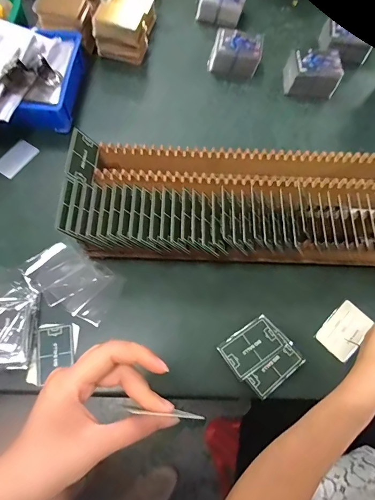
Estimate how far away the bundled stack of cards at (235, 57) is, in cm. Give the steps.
Endpoints: (211, 49), (260, 61)
True size ≈ 10.4 cm
Size in the image = sqrt((260 - 211)^2 + (61 - 49)^2) = 50 px
Focal length ≈ 340 px
Distance = focal length * true size / size in the image = 340 * 10.4 / 50 = 70.7 cm
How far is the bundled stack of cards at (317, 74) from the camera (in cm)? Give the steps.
Endpoints: (282, 73), (344, 73)
True size ≈ 12.5 cm
Size in the image = 344 - 282 = 62 px
Distance = focal length * true size / size in the image = 340 * 12.5 / 62 = 68.5 cm
